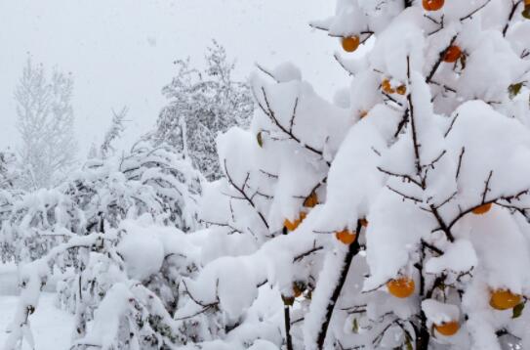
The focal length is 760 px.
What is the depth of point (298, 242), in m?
1.860
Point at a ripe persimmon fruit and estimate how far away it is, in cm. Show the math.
Pixel: (504, 299)
Edge pixels: (490, 299), (521, 299)
Span in the image = 521 - 490 = 31 px
Physical span ≈ 7.2 cm
Distance from the camera = focal length × physical span / span in the image = 760 × 7.2 / 31 = 176.5 cm
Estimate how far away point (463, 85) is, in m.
1.869
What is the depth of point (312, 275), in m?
1.906
